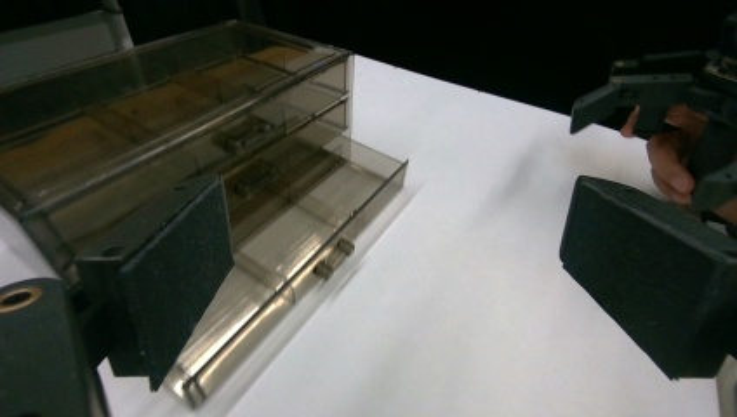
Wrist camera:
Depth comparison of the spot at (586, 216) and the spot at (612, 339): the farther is the spot at (612, 339).
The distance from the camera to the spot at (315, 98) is 27.7 cm.
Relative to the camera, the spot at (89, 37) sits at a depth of 134.9 cm.
